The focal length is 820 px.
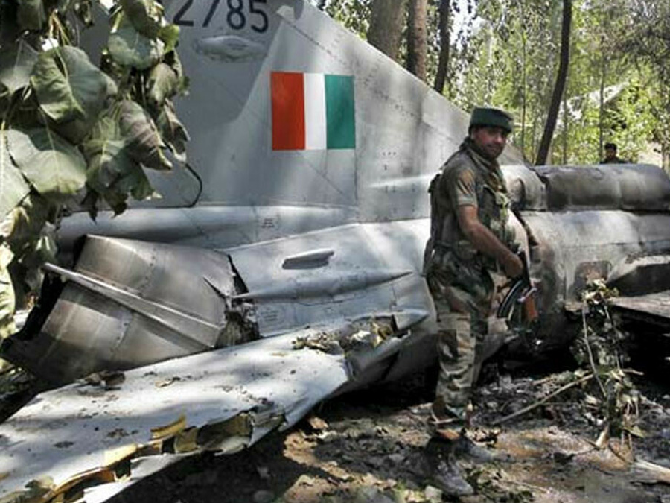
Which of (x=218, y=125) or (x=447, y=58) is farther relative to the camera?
(x=447, y=58)

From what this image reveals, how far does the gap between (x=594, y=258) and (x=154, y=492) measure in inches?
136

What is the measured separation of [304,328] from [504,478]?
1298 mm

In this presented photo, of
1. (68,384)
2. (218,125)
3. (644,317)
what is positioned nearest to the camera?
(68,384)

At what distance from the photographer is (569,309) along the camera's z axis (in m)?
5.54

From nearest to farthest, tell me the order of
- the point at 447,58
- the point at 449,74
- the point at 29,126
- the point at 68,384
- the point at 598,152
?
1. the point at 29,126
2. the point at 68,384
3. the point at 447,58
4. the point at 449,74
5. the point at 598,152

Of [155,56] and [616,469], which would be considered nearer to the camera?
[155,56]

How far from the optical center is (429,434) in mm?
4439

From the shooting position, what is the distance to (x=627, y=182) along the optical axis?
248 inches

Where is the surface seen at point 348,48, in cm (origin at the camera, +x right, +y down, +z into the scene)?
(7, -117, 471)

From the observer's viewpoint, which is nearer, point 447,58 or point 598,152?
point 447,58

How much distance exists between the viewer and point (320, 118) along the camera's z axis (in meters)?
4.63

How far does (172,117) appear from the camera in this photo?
2.51 metres

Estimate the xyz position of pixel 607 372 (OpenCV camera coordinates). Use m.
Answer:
(1.68, 0.74, 5.06)

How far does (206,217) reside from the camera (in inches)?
167

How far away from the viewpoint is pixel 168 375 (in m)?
3.50

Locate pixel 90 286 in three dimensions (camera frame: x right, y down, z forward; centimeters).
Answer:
(-107, 15, 356)

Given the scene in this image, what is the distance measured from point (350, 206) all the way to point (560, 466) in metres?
1.88

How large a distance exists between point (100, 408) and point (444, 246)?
2.00m

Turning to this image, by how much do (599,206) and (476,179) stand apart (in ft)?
7.49

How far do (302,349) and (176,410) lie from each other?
956 millimetres

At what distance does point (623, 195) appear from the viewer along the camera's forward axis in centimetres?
626

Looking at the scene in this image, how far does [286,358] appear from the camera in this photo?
377cm
